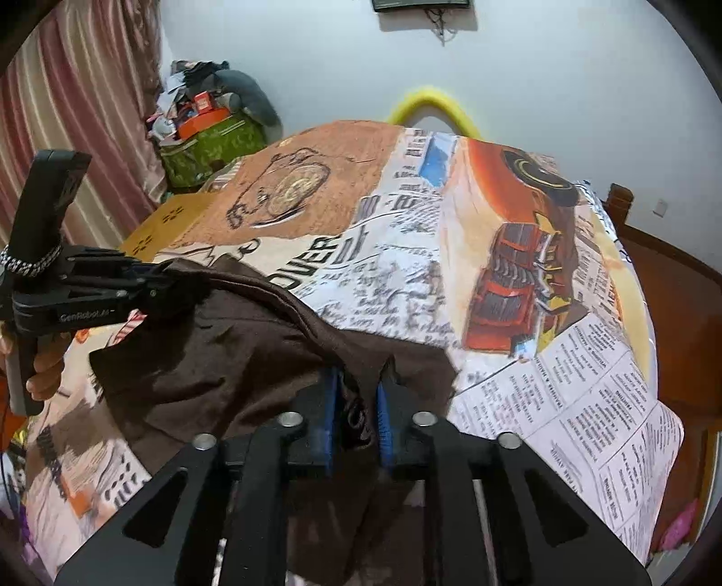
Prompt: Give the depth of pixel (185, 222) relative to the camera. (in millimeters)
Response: 631 mm from the camera.

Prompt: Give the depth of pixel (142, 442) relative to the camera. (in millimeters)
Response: 155 mm from the camera.

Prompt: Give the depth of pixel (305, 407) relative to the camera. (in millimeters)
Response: 84 mm from the camera.

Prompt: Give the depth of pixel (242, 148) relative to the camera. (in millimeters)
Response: 1323 mm from the camera.

